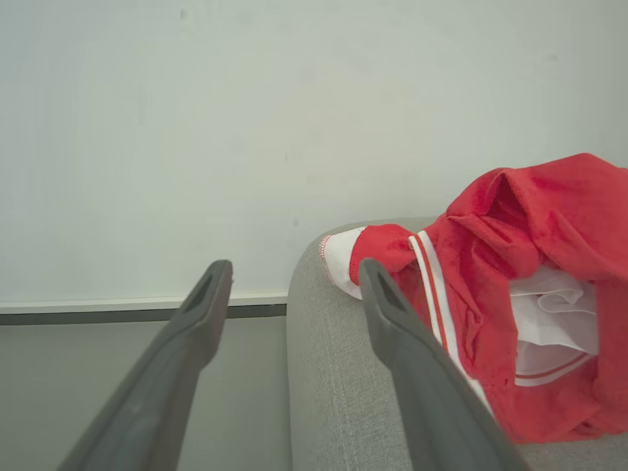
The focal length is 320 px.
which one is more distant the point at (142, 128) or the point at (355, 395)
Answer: the point at (142, 128)
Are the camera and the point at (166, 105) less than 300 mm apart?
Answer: no
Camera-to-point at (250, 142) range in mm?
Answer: 528 mm
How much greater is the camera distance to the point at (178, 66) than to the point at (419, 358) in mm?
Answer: 394 mm
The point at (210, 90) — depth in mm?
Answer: 485 mm
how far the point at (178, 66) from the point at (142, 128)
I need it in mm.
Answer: 114 mm
